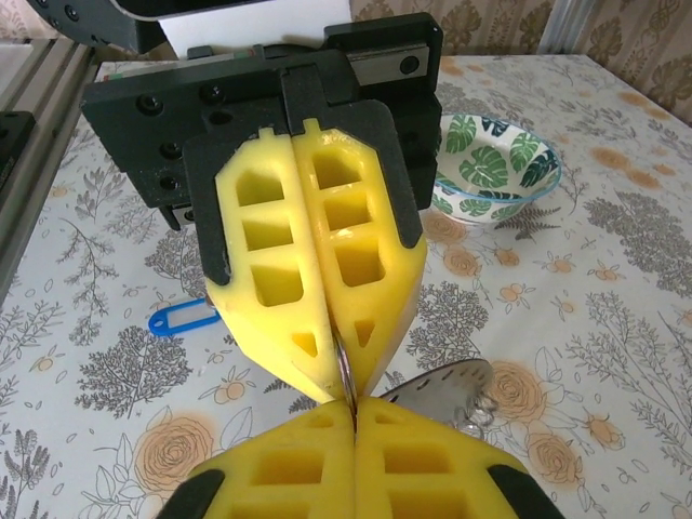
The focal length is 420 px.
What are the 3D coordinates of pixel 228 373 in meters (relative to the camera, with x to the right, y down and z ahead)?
(-0.072, 0.068, 0.251)

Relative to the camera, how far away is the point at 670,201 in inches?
15.96

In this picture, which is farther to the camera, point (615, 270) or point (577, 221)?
point (577, 221)

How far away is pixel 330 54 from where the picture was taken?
4.41 inches

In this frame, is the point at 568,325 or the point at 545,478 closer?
the point at 545,478

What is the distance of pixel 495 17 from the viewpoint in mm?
675

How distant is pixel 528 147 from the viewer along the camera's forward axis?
1.190 ft

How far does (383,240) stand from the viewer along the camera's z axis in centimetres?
9.6

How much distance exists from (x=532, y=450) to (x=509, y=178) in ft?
0.759

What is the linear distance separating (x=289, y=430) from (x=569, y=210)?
0.382m

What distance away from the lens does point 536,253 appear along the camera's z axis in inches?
13.44

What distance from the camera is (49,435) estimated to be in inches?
8.65

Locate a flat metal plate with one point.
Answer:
[443, 387]

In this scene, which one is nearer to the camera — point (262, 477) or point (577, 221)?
point (262, 477)

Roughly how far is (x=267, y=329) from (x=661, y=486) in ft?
0.827

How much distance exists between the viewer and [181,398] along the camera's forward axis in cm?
23.8

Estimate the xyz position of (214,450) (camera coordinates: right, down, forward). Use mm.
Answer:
(-71, 101, 221)

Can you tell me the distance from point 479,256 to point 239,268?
0.273 meters
